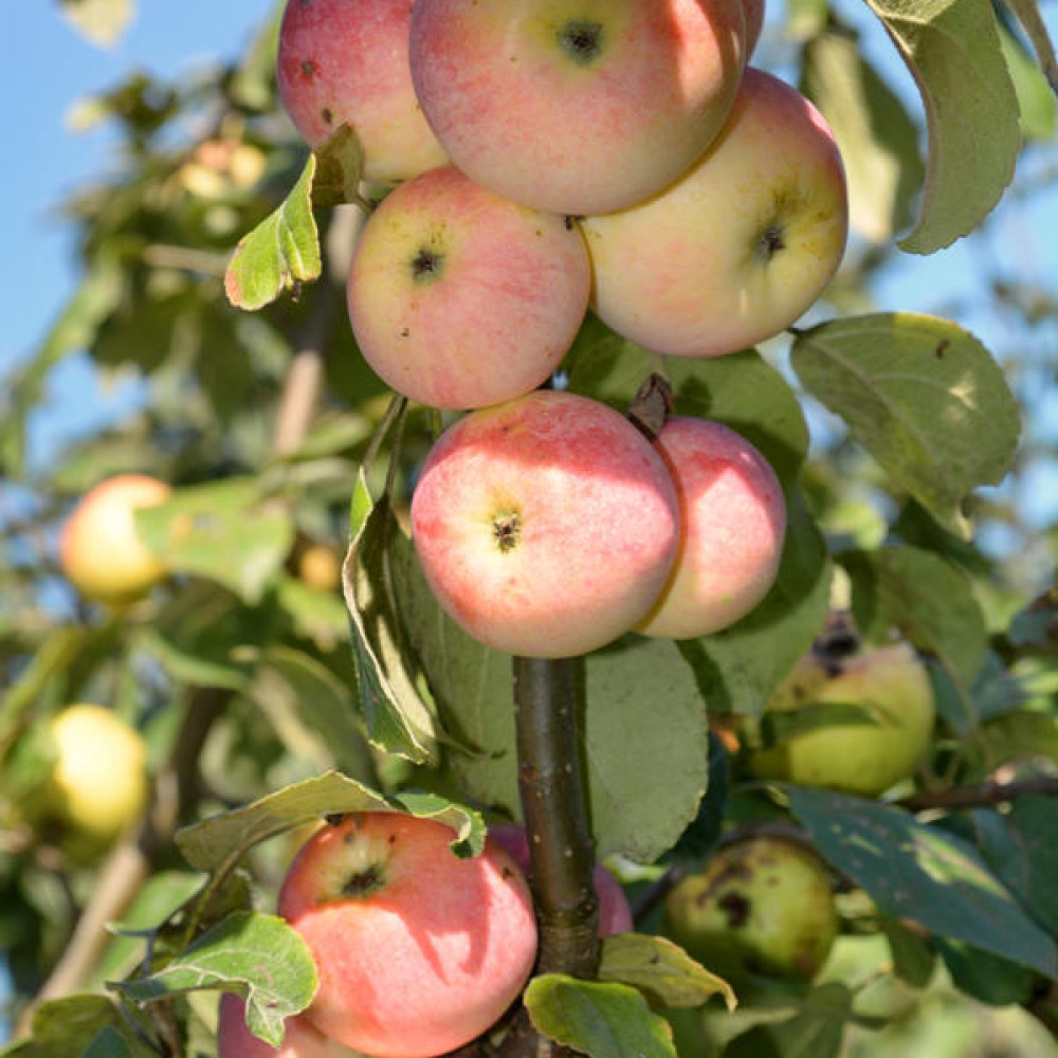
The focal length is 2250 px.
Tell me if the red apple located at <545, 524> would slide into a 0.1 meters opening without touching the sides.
yes
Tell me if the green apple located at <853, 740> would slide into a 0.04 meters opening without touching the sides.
no
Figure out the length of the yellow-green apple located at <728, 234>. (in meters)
0.062
